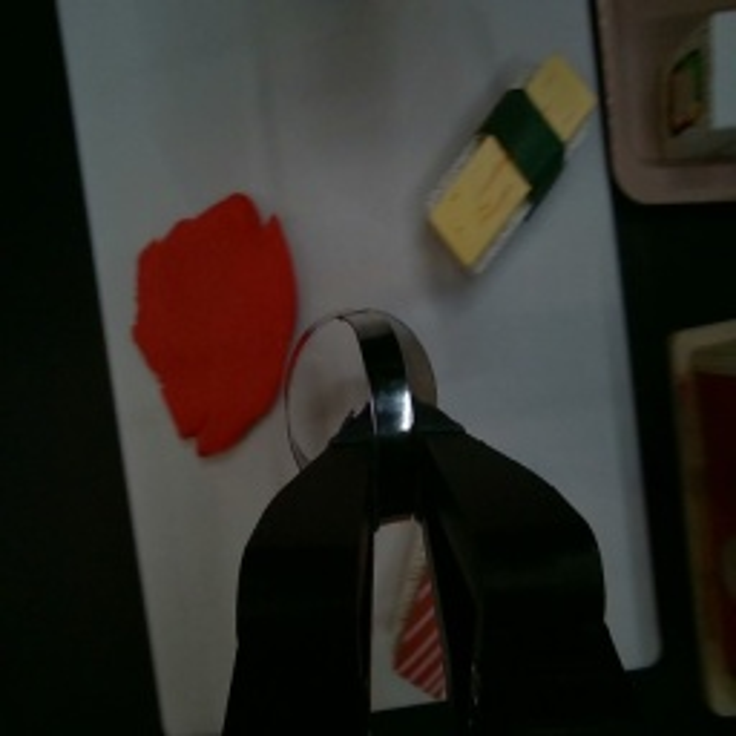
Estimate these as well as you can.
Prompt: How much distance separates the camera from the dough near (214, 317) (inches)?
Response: about 9.4 inches

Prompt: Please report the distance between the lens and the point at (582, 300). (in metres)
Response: about 0.235 metres

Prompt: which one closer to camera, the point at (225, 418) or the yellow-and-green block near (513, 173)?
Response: the yellow-and-green block near (513, 173)

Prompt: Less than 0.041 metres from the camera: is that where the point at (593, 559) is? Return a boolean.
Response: false

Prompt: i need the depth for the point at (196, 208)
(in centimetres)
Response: about 24.8 centimetres

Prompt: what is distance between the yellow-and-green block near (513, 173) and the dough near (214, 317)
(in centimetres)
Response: about 15.8 centimetres

